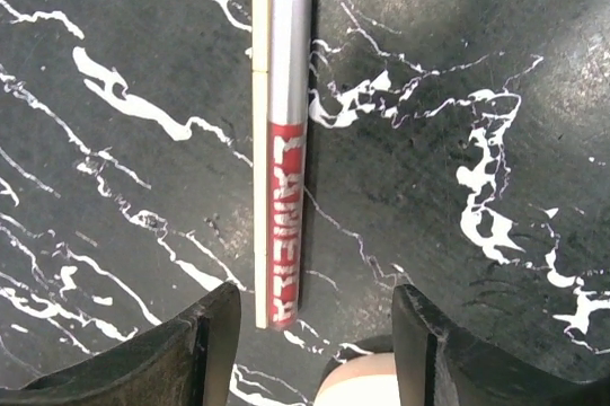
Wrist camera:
[request] Would the silver cap @ column 289, row 63 remain out ahead of the end effector after it moves 0.026 m forward?
A: Yes
B: No
[reply] A: Yes
